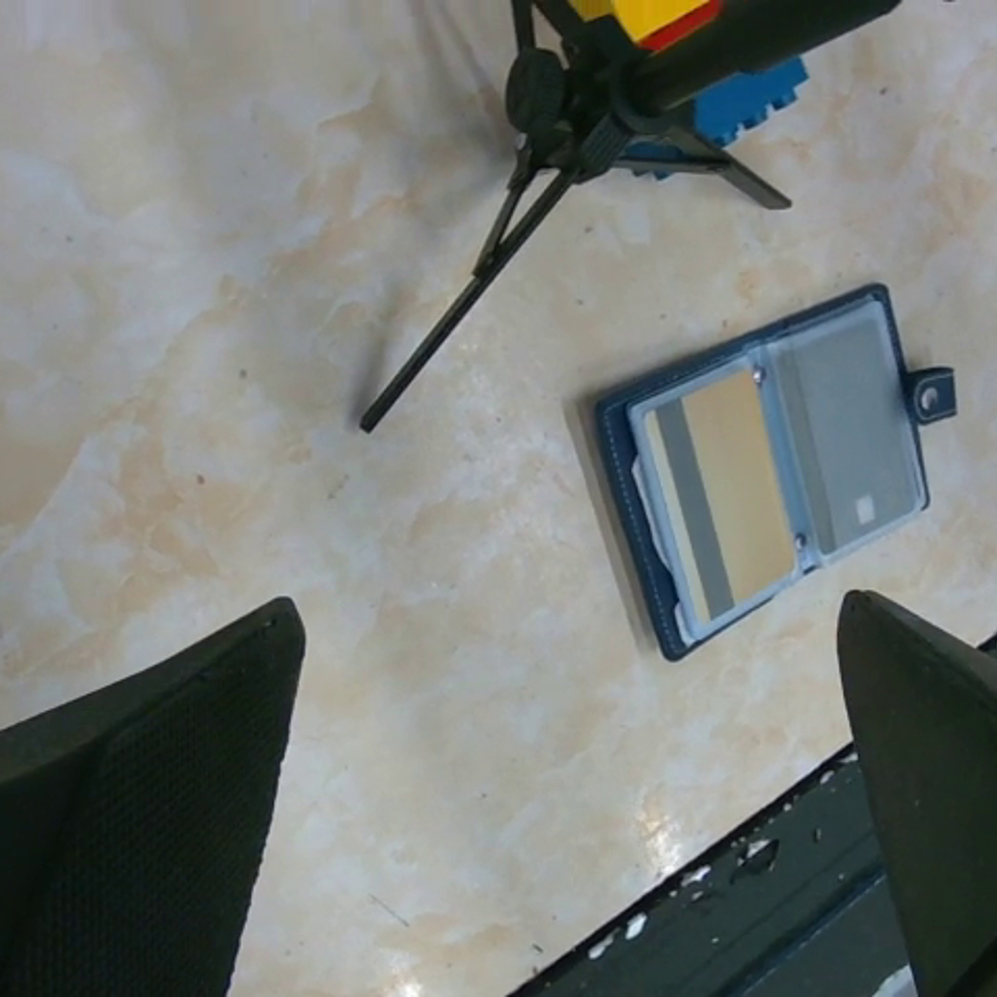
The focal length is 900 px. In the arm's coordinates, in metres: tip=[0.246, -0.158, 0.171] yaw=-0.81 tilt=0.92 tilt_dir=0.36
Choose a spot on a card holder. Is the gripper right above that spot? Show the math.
Card holder: pixel (759, 441)
Where the gripper would land: (349, 538)
Offset right in the picture ≈ 0.155 m
Offset up in the picture ≈ 0.032 m
Picture right, in the arm's axes = (cos(yaw), sin(yaw)) = (cos(-0.81), sin(-0.81)) = (0.689, -0.724)
Picture up, in the arm's axes = (-sin(yaw), cos(yaw)) = (0.724, 0.689)
Move = offset right × picture right + offset up × picture up = 0.155 × (0.689, -0.724) + 0.032 × (0.724, 0.689) = (0.130, -0.090) m
New position = tip + move = (0.246, -0.158) + (0.130, -0.090) = (0.376, -0.248) m
Distance to move = √(0.130² + (-0.090)²) = 0.158 m
Lined up (within 0.02 m)? 0.158 ≥ 0.02, so no
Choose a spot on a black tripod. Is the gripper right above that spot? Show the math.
Black tripod: pixel (595, 102)
Where the gripper would land: (349, 538)
Offset right in the picture ≈ 0.047 m
Offset up in the picture ≈ 0.121 m
Picture right, in the arm's axes = (cos(yaw), sin(yaw)) = (cos(-0.81), sin(-0.81)) = (0.689, -0.724)
Picture up, in the arm's axes = (-sin(yaw), cos(yaw)) = (0.724, 0.689)
Move = offset right × picture right + offset up × picture up = 0.047 × (0.689, -0.724) + 0.121 × (0.724, 0.689) = (0.120, 0.049) m
New position = tip + move = (0.246, -0.158) + (0.120, 0.049) = (0.366, -0.109) m
Distance to move = √(0.120² + 0.049²) = 0.130 m
Lined up (within 0.02 m)? 0.130 ≥ 0.02, so no
